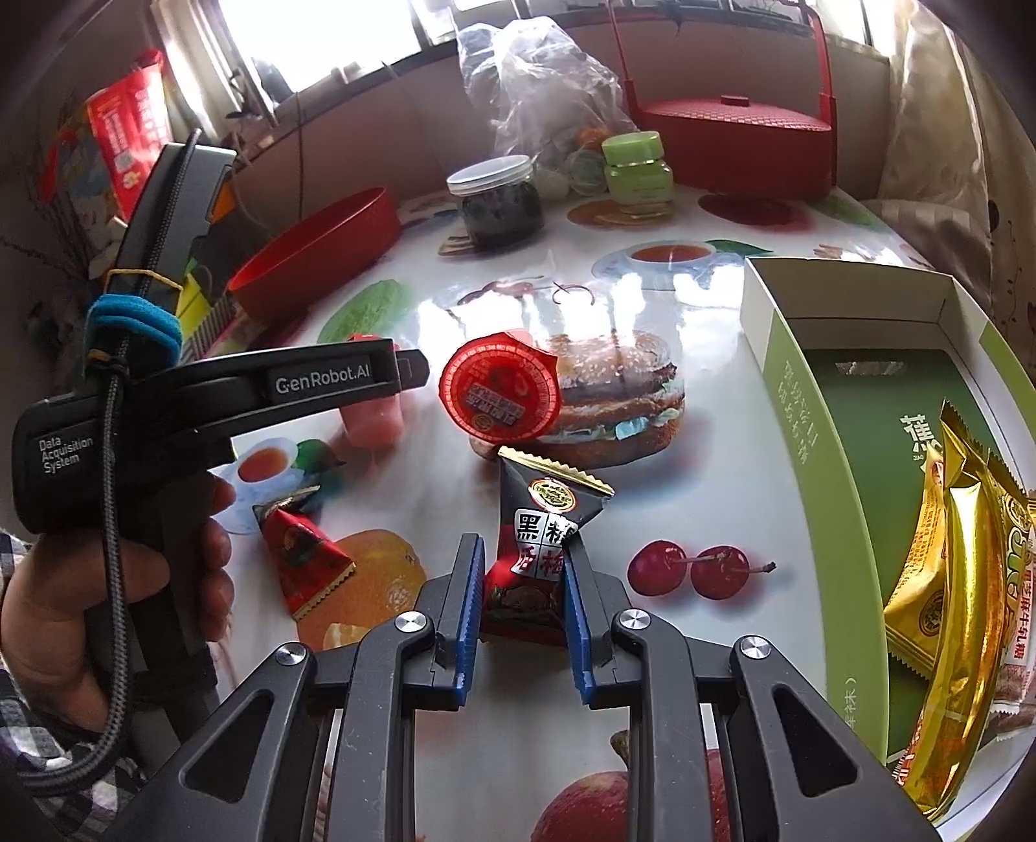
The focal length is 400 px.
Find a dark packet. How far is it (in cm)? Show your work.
Pixel: (548, 501)
Endpoints: (505, 636), (558, 463)
Size in the image = √((558 − 505)² + (636 − 463)²) = 181 px
Physical size ≈ 5.6 cm
Depth = focal length × physical size ÷ size in the image = 400 × 5.6 ÷ 181 = 12.4 cm
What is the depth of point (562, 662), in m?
0.108
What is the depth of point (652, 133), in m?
0.234
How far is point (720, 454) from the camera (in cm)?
13.4
